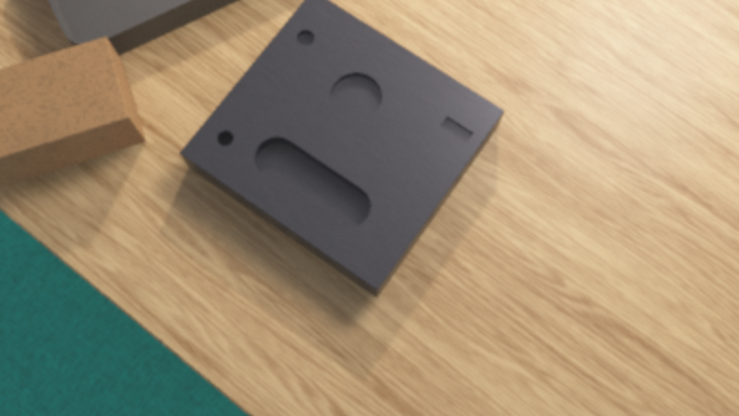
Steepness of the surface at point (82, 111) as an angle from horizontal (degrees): 0 degrees
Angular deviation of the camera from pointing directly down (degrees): 16 degrees
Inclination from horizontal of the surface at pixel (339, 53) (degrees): 0 degrees
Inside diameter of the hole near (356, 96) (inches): 2 inches
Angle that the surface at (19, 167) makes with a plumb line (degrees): 0 degrees
